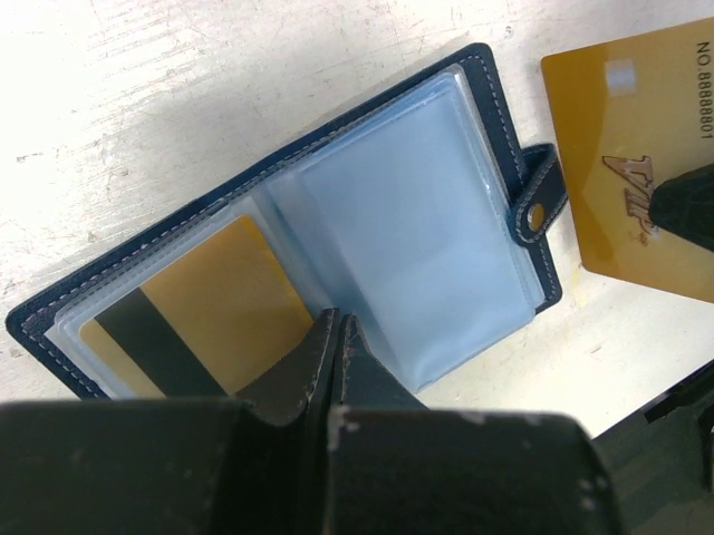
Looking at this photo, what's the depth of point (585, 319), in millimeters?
203 mm
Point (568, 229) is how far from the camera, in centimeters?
18.3 cm
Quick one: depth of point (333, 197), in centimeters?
13.1 cm
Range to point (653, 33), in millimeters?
111 mm
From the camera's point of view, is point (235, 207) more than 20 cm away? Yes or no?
no
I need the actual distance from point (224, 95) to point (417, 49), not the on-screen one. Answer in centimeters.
6.2 cm
